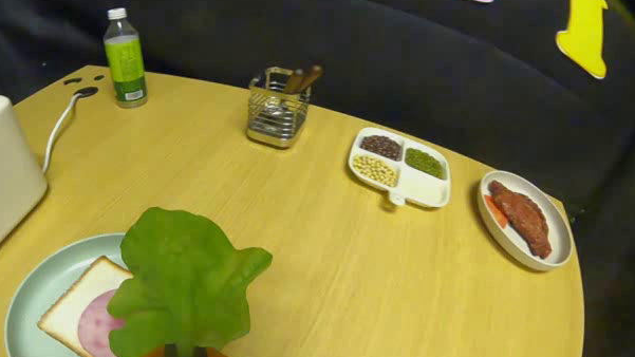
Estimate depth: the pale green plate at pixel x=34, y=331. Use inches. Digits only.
7.9

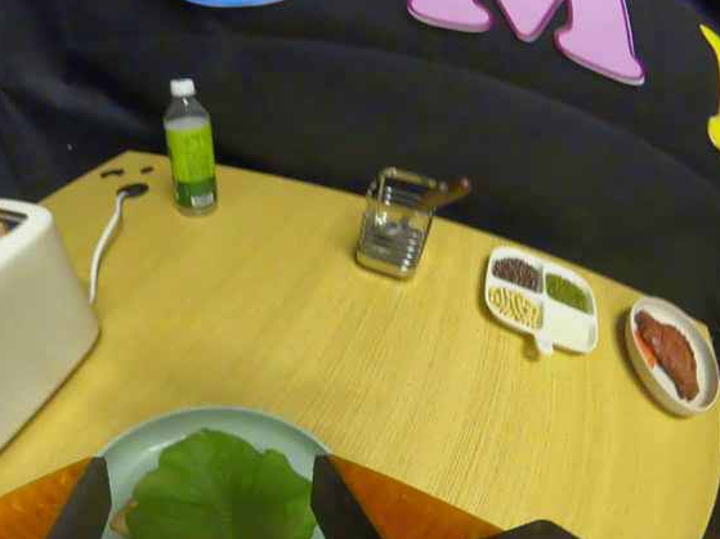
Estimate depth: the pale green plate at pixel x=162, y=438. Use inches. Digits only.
10.4

